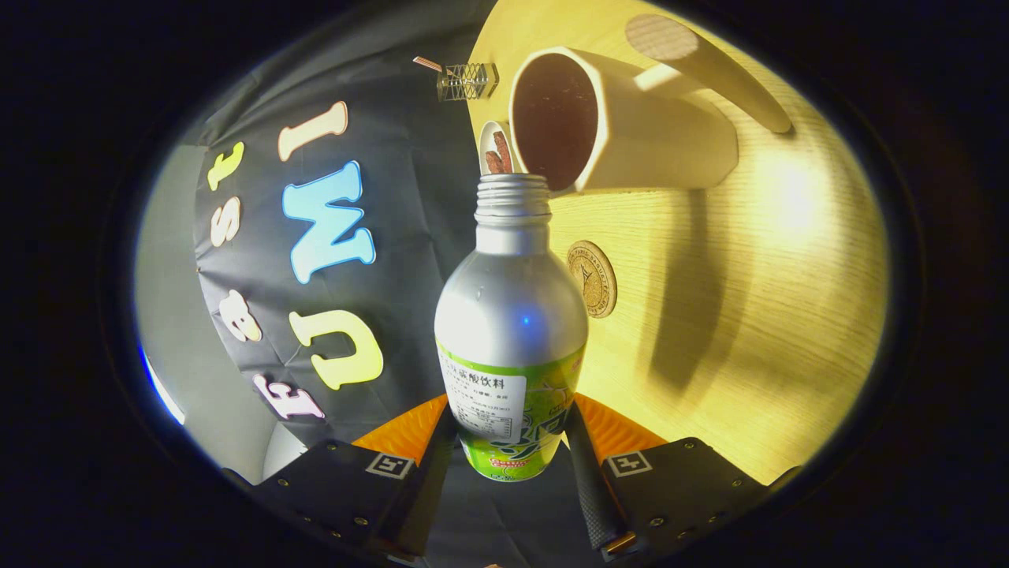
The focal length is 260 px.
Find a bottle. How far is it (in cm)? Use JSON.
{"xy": [509, 314], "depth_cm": 8.3}
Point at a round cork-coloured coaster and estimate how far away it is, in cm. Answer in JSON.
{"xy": [590, 267], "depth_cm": 29.1}
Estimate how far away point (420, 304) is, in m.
0.69
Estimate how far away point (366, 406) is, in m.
0.72
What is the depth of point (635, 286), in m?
0.23
